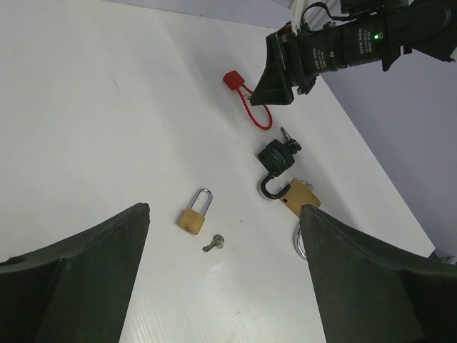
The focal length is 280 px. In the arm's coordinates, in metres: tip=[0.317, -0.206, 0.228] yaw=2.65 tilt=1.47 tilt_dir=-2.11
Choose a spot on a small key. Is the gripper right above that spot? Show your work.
Small key: pixel (218, 242)
Spot straight below the gripper: (131, 285)
Error right in the image ≈ 0.102 m
Error up in the image ≈ 0.065 m
Image right, in the arm's axes = (cos(yaw), sin(yaw)) = (cos(2.65), sin(2.65)) = (-0.882, 0.472)
Image up, in the arm's axes = (-sin(yaw), cos(yaw)) = (-0.472, -0.882)
Move = error right × image right + error up × image up = 0.102 × (-0.882, 0.472) + 0.065 × (-0.472, -0.882) = (-0.121, -0.009) m
Goal = tip + move = (0.317, -0.206) + (-0.121, -0.009) = (0.196, -0.215) m
Distance to move = √((-0.121)² + (-0.009)²) = 0.121 m
Lined up (within 0.02 m)? 0.121 ≥ 0.02, so no
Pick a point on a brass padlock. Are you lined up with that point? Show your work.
Brass padlock: pixel (298, 196)
Spot straight below the gripper: (131, 285)
Error right in the image ≈ 0.245 m
Error up in the image ≈ 0.167 m
Image right, in the arm's axes = (cos(yaw), sin(yaw)) = (cos(2.65), sin(2.65)) = (-0.882, 0.472)
Image up, in the arm's axes = (-sin(yaw), cos(yaw)) = (-0.472, -0.882)
Move = error right × image right + error up × image up = 0.245 × (-0.882, 0.472) + 0.167 × (-0.472, -0.882) = (-0.295, -0.032) m
Goal = tip + move = (0.317, -0.206) + (-0.295, -0.032) = (0.022, -0.238) m
Distance to move = √((-0.295)² + (-0.032)²) = 0.297 m
Lined up (within 0.02 m)? 0.297 ≥ 0.02, so no
